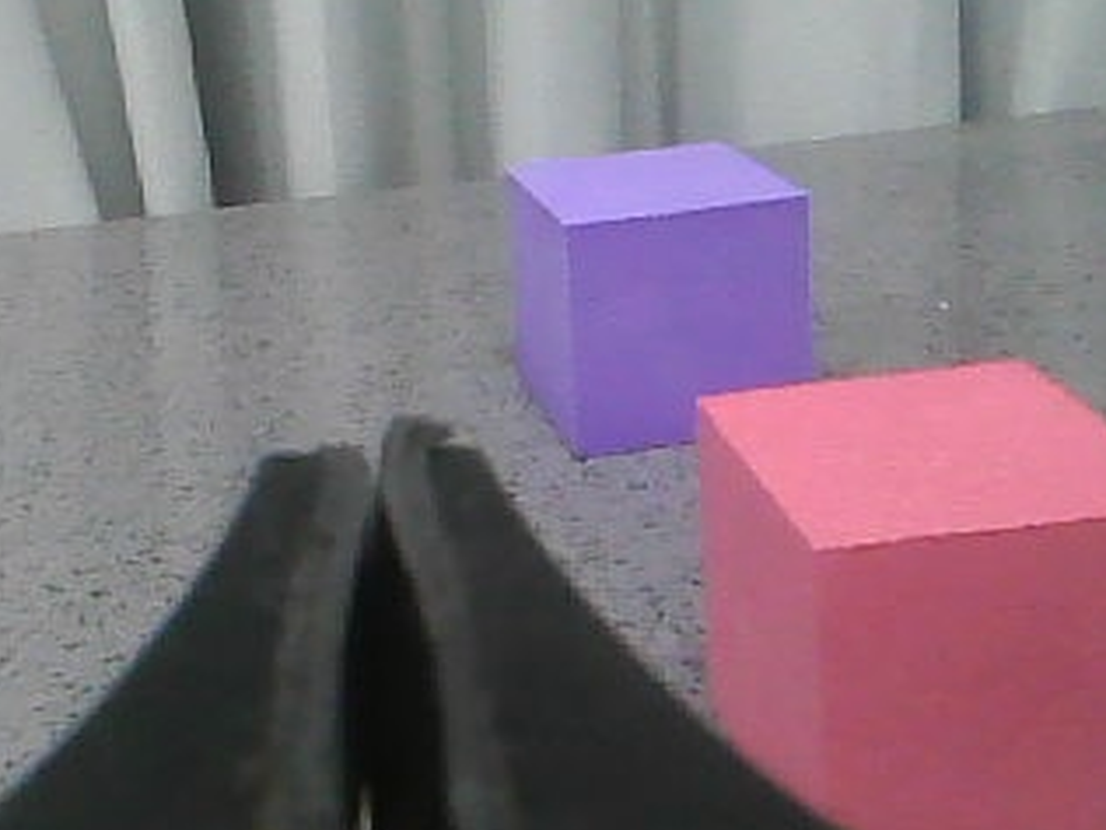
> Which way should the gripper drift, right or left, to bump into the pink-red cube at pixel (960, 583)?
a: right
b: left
a
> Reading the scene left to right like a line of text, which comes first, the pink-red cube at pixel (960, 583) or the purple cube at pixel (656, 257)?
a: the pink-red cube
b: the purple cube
b
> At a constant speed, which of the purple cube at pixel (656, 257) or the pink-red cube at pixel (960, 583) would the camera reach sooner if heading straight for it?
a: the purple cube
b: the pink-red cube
b
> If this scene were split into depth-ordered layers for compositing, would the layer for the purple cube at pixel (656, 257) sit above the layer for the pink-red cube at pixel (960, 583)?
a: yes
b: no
b
